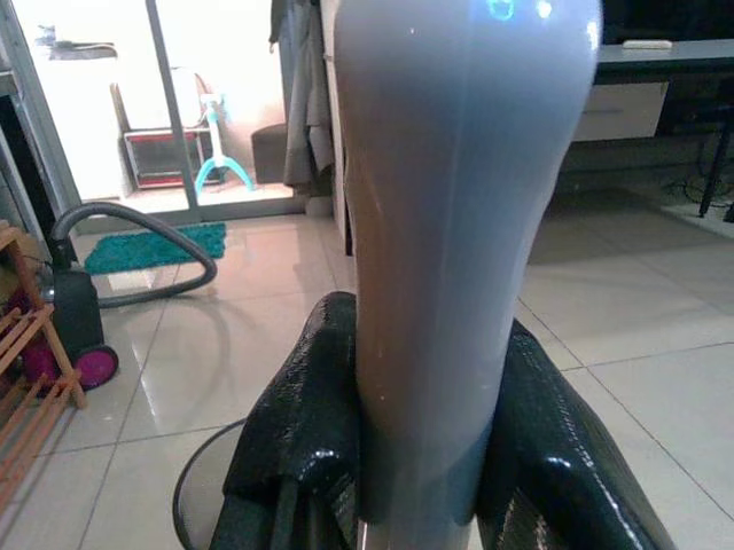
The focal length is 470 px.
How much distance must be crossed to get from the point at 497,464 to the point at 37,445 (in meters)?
1.078

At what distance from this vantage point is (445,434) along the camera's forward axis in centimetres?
6.0

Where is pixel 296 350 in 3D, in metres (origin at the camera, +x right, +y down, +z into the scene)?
(-0.014, 0.014, 0.084)

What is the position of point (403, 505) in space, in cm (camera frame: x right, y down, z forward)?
(0.5, 3.4, 6.9)

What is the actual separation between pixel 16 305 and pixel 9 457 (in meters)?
0.277

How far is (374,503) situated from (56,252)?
114.0cm

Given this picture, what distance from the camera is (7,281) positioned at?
0.880 meters

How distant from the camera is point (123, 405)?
992mm

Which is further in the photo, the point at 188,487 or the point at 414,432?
the point at 188,487

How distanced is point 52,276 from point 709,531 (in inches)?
50.63

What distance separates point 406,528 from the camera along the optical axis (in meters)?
0.072

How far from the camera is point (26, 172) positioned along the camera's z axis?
1359 millimetres

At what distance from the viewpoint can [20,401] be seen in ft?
3.204

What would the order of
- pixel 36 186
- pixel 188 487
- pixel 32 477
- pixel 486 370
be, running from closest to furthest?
pixel 486 370 < pixel 188 487 < pixel 32 477 < pixel 36 186

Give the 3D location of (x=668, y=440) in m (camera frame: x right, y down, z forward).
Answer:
(0.564, 0.322, 0.888)

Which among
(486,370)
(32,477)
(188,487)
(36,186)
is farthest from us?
(36,186)

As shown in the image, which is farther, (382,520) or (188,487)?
(188,487)

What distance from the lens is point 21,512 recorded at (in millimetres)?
793

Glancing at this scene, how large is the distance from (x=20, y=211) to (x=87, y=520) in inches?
41.41

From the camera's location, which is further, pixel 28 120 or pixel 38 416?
pixel 28 120

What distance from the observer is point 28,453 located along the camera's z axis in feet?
2.794

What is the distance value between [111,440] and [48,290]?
1.074ft

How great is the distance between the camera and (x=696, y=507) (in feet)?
2.553
